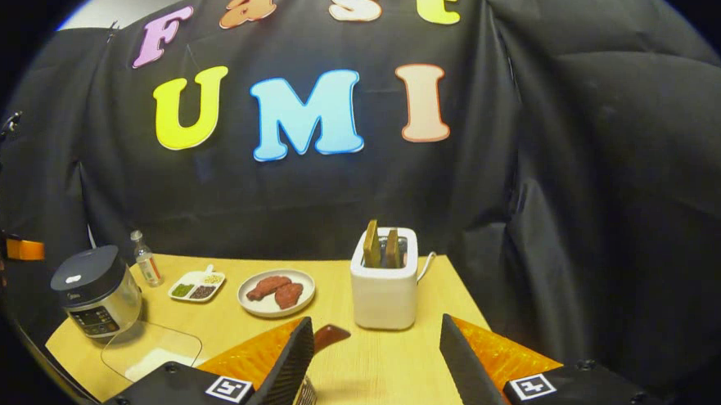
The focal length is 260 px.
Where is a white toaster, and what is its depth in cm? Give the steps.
Location: (385, 277)
Opposite edges: (351, 278), (416, 278)
Apparent size = 416 - 351 = 65 px
Actual size ≈ 11.5 cm
Depth = focal length × actual size / apparent size = 260 × 11.5 / 65 = 46.0 cm
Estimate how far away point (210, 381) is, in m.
0.059
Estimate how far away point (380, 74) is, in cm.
76.1
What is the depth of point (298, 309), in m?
0.542
